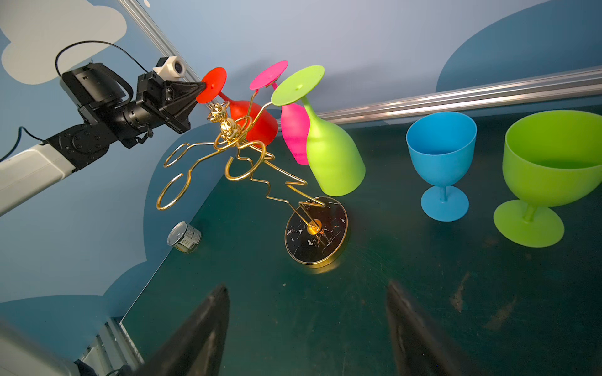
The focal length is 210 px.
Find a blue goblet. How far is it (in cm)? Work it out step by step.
Location: (442, 136)
Opposite edges: (432, 218), (443, 112)
Span in the image = √((443 - 432)² + (218 - 112)²) = 107 px
Real span ≈ 18.2 cm
Distance = focal length × real span / span in the image = 210 × 18.2 / 107 = 35.7 cm
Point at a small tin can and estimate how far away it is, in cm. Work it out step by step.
Location: (185, 235)
Opposite edges: (172, 230), (197, 245)
Span in the image = √((197 - 172)² + (245 - 230)²) = 29 px
Real span ≈ 9.4 cm
Distance = focal length × real span / span in the image = 210 × 9.4 / 29 = 68.1 cm
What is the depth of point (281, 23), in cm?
52.5
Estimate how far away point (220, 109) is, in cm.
28.4
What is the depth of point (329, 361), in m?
0.332
